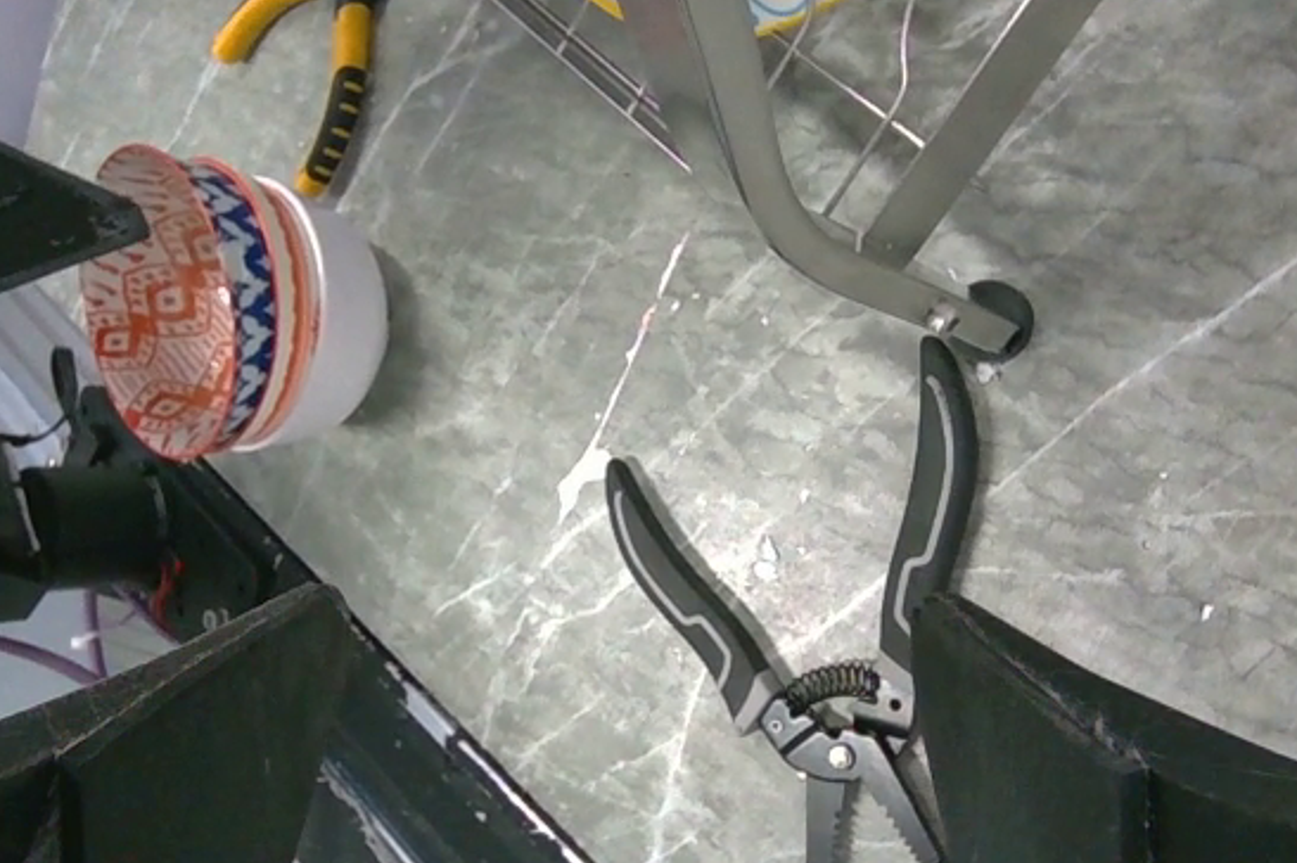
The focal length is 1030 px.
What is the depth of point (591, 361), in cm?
38.1
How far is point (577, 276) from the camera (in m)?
0.384
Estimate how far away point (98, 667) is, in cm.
58.7
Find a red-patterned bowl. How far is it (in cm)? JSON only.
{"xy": [157, 285], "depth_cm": 38.9}
